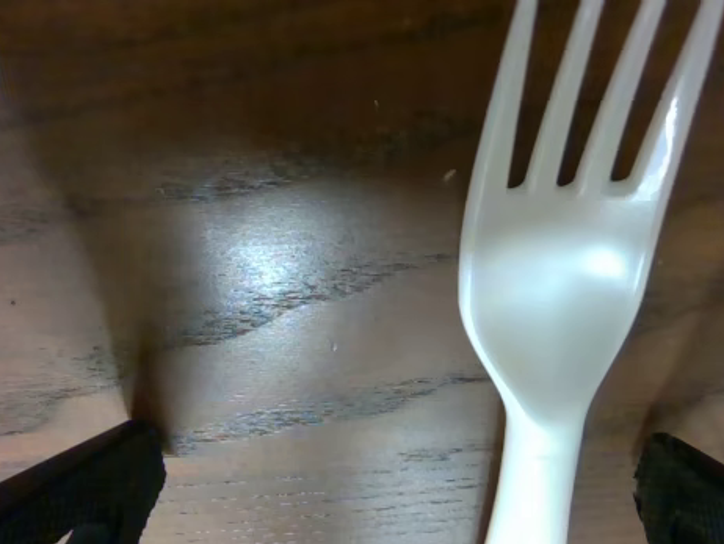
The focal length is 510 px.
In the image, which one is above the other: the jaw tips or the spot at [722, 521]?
the jaw tips
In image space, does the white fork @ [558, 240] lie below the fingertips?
no
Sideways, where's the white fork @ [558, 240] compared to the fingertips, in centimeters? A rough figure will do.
right by 2 cm
